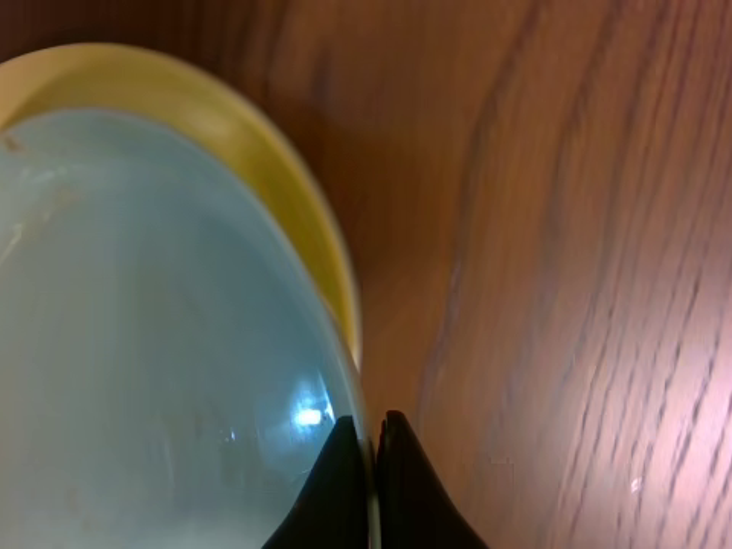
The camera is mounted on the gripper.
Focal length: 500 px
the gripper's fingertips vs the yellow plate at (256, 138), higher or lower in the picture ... Lower
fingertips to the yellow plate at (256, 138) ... Left by 0.034 m, then up by 0.044 m, then forward by 0.094 m
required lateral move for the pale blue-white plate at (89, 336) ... Left
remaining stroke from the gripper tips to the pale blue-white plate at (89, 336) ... 0.049 m
